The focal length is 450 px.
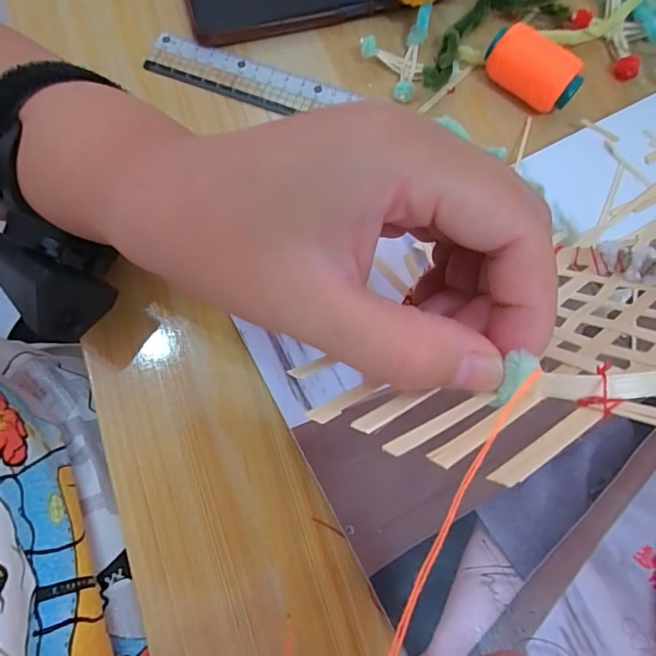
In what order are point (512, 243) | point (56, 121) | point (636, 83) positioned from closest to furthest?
point (512, 243) < point (56, 121) < point (636, 83)

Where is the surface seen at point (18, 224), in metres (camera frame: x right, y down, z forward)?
(-0.132, -0.044, 0.191)

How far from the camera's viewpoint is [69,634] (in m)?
0.169

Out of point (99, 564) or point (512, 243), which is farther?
point (99, 564)

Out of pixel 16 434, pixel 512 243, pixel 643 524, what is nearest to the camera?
pixel 512 243

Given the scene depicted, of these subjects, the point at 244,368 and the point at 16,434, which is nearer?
the point at 16,434

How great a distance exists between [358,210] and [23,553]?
0.568 ft

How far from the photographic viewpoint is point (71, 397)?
24.5 cm

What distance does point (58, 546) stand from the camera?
0.179 meters

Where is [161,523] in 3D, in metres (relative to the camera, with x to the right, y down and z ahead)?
(-0.078, 0.091, 0.210)

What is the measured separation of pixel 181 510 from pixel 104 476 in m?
0.047

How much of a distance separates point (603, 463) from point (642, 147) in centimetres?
18.1

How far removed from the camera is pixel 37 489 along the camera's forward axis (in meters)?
0.181

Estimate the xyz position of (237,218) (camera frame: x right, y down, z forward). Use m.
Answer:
(-0.023, -0.028, 0.114)

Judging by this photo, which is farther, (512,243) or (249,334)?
(249,334)

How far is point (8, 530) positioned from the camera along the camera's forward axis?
0.162 meters

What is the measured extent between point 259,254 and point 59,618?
0.529 ft

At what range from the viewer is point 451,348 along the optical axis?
11.5 cm

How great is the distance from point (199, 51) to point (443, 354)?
26.4 centimetres

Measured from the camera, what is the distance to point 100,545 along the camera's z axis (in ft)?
0.699

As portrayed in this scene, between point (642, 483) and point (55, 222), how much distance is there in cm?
28.3

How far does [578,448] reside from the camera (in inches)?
8.48

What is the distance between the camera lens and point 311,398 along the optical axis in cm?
21.9
